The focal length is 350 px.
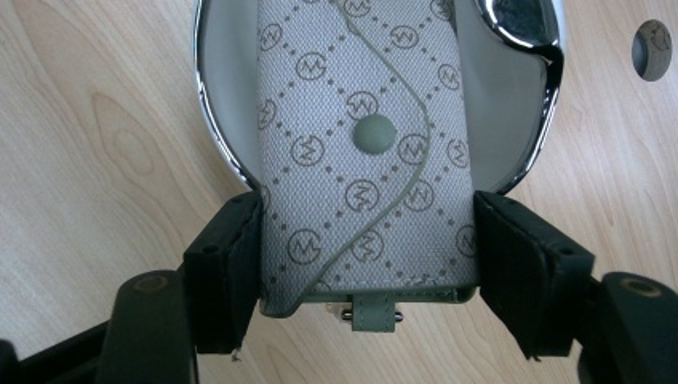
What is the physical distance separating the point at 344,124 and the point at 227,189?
0.125 meters

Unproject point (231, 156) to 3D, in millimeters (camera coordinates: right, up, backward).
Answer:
(-38, 13, -124)

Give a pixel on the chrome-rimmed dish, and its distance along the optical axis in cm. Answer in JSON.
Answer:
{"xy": [210, 120], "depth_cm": 12.3}

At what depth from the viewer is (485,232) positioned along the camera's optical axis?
0.086 metres

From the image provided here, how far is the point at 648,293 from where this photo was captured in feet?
0.200

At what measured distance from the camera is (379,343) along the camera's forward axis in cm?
23.1

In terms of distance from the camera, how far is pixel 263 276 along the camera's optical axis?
3.31 inches

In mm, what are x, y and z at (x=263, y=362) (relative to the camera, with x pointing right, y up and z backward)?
(-45, -102, -207)

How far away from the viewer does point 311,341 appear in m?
0.215

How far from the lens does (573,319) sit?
6.7 cm

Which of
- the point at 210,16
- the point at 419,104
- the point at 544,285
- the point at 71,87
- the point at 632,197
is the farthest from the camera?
the point at 632,197

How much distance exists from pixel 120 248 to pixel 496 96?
0.190 metres

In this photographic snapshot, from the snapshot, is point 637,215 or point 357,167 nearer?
point 357,167

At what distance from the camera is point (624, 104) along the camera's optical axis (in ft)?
0.925

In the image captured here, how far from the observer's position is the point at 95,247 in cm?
17.5

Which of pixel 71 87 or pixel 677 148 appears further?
pixel 677 148

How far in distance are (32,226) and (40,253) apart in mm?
14

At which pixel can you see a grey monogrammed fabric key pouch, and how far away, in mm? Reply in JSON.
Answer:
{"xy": [363, 151], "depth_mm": 85}

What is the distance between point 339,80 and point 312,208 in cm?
3.3
